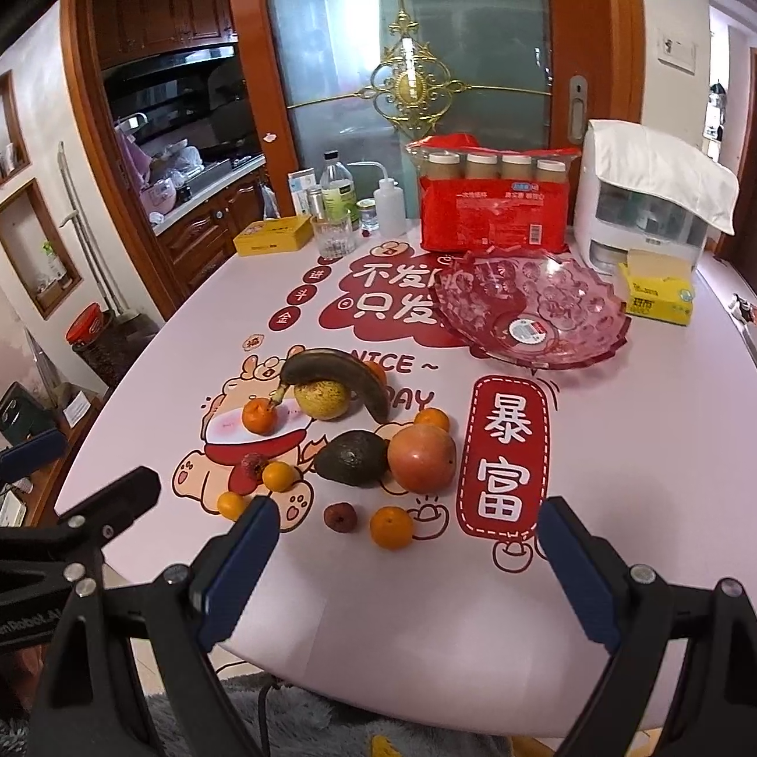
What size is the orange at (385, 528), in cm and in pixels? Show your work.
Physical size ≈ 3.9 cm
Edges: (369, 528), (413, 528)
Size in pixels = 413 − 369 = 44 px
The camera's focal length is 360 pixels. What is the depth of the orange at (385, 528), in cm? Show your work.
Depth = focal length × physical size ÷ size in pixels = 360 × 3.9 ÷ 44 = 31.9 cm
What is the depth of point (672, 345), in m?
0.445
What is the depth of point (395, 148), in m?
0.654
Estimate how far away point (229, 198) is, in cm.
143.8
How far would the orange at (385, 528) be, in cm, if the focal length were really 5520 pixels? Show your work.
Depth = focal length × physical size ÷ size in pixels = 5520 × 3.9 ÷ 44 = 489.3 cm
